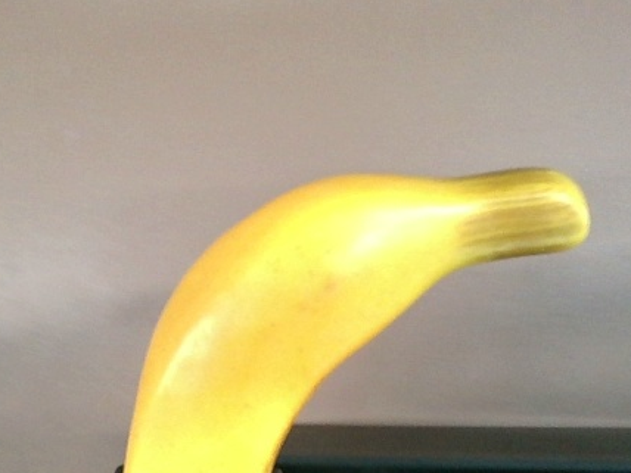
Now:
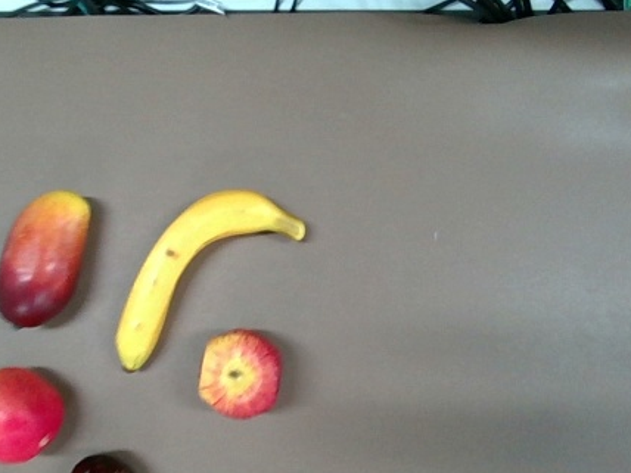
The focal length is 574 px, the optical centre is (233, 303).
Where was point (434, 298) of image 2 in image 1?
[78, 216]
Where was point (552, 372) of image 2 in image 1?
hidden
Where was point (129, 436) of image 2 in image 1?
out of view
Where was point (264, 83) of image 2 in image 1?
out of view
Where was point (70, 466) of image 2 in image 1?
out of view
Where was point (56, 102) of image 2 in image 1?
out of view
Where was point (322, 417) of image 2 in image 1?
out of view
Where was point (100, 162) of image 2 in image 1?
out of view
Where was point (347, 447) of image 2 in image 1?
out of view
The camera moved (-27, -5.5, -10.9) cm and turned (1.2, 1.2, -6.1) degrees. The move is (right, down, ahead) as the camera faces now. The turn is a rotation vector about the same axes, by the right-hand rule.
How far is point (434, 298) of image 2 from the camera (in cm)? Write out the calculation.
Same point in image 1: (78, 216)
Lens distortion: small
With the camera's turn undone = (78, 216) rotated by (-1.2, -1.2, 6.1) degrees = (75, 211)
Parallax in x = 75 - 434 = -359 px
Pixels from centre = 75 - 233 = -158 px
Depth = (focal length · move right - pixels from centre · move ahead) / parallax = (574 · (-27) - (-158) · (-10.9)) / (-359) = (-15498 - 1722.2) / (-359) = -17220.2 / (-359) = 48.0 cm
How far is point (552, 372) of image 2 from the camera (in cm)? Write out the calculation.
Same point in image 1: hidden, so can't triangulate
Depth ≈ 46.7 cm
